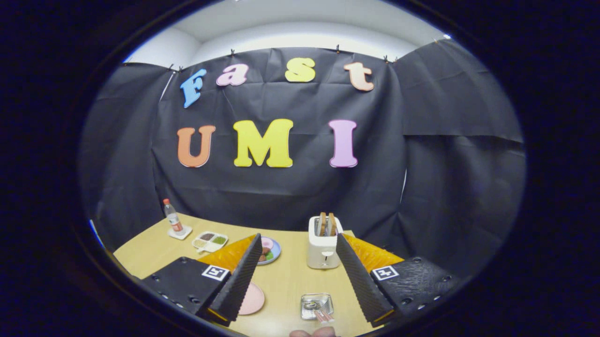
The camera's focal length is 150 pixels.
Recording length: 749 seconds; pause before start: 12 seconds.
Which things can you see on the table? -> A bottle, a divided tray, plates, a toaster and a small clear tray
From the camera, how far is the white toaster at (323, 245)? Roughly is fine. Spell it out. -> Forty-one centimetres
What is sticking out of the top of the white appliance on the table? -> Slices of brown bread
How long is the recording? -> 749 seconds
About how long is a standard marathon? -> A standard marathon is about 42.2 kilometres long.
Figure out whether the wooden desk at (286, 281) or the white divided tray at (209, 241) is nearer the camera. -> The wooden desk
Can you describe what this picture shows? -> A two-jawed gripper reaches over a light wooden table with food and kitchen items, in front of a black cloth backdrop decorated with colourful letters.
